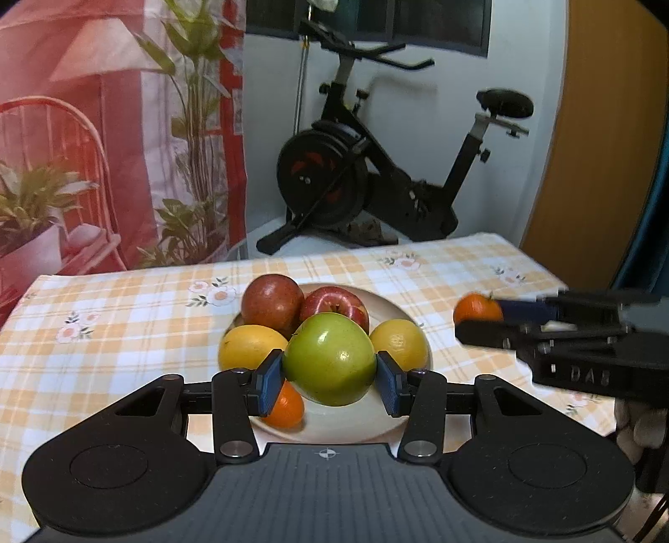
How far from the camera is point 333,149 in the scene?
3.936ft

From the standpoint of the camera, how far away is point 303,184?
137.5 centimetres

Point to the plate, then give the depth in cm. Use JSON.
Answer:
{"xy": [343, 422], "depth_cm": 24.0}

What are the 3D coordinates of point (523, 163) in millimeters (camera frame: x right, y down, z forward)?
(827, -509, 1065)

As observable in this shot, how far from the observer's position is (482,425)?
0.070 m

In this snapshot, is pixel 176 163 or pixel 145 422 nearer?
pixel 145 422

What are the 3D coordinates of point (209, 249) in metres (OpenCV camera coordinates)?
(-0.358, -0.102, 0.897)

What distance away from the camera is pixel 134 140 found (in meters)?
0.523

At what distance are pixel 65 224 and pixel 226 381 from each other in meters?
0.581

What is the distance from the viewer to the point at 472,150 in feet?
3.084

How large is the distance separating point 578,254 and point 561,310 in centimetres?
70.9

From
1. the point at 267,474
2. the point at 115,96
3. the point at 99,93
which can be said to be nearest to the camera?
the point at 267,474

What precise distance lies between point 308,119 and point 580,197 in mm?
1346

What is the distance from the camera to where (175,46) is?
1.652 ft

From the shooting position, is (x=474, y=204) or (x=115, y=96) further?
(x=474, y=204)

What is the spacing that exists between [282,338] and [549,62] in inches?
56.60

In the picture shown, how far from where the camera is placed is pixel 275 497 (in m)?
0.047

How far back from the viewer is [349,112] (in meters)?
1.115

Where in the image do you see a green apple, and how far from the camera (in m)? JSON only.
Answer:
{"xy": [330, 359], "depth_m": 0.126}
